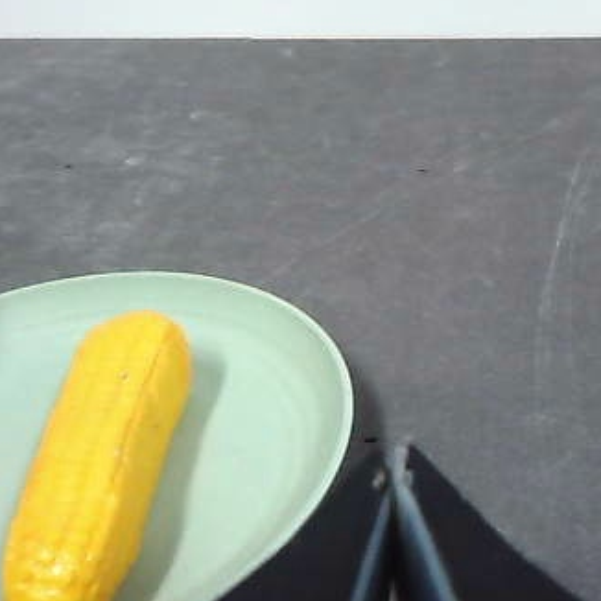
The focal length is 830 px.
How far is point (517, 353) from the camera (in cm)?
35.8
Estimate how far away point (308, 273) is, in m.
0.42
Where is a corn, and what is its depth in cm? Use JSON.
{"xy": [74, 539], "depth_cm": 23.1}
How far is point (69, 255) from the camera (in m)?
0.44
